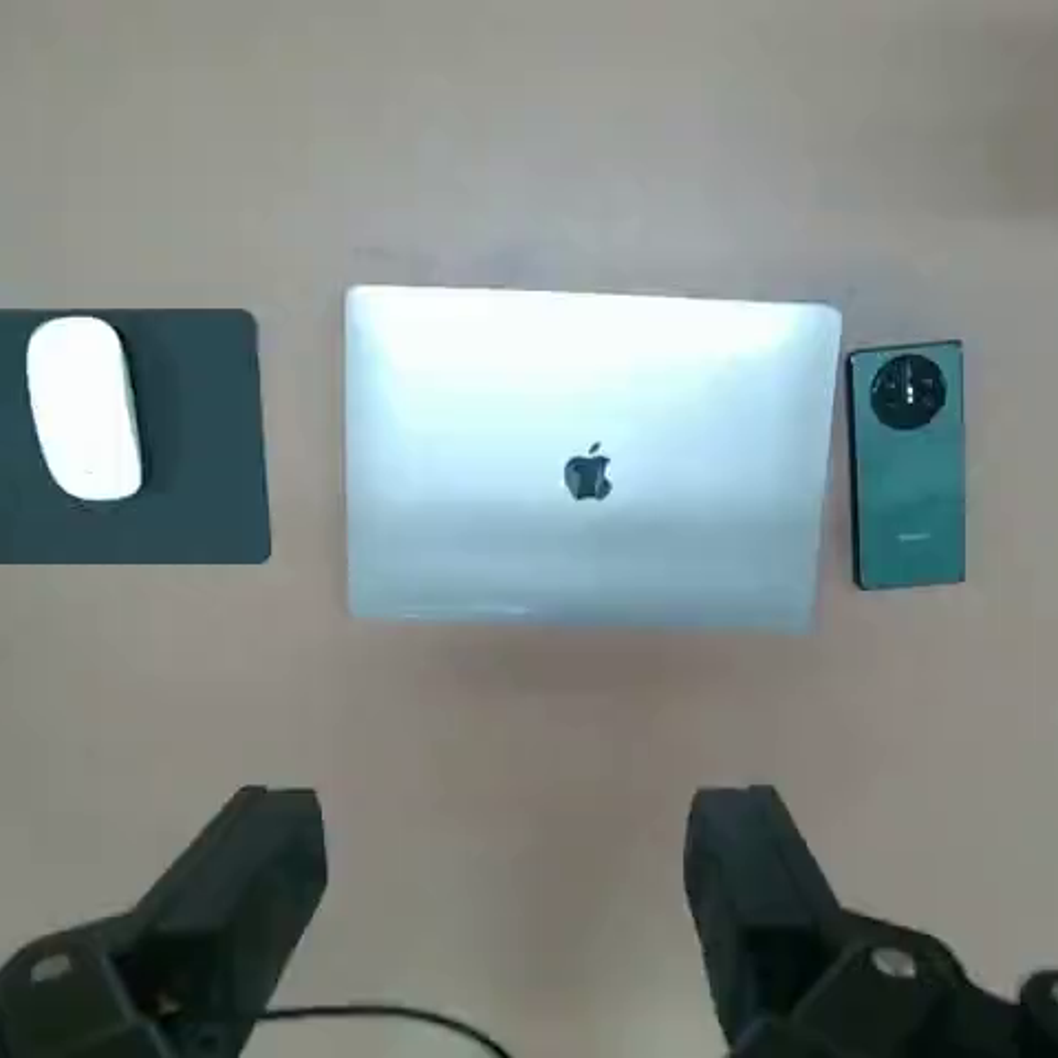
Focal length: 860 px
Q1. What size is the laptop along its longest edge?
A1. 306 millimetres

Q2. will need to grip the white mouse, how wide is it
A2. 60 millimetres

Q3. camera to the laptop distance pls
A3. 543 millimetres

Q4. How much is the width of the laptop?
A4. 213 millimetres

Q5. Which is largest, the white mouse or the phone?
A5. the phone

